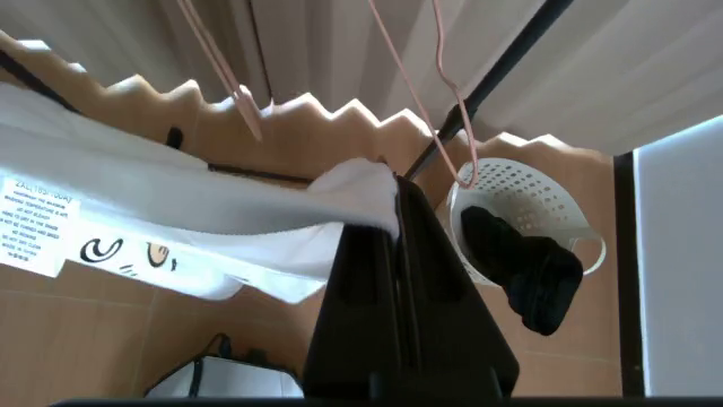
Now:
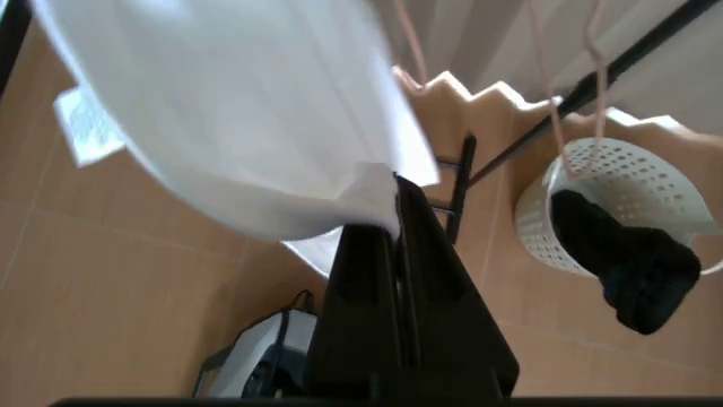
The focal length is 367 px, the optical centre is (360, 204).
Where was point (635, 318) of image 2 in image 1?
[537, 321]
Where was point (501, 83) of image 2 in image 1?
[406, 110]
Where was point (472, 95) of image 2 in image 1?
[381, 122]
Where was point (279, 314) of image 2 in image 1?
[192, 364]
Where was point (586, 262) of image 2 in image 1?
[491, 274]
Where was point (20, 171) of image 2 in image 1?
out of view
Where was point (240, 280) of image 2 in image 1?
[149, 330]
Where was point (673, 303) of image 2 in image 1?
[566, 303]
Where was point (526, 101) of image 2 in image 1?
[430, 126]
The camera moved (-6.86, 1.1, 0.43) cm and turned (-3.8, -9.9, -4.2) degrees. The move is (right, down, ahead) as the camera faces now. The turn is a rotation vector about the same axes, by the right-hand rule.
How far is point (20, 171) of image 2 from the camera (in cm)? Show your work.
Match in image 1: out of view, so can't triangulate
Estimated depth ~ 138.2 cm
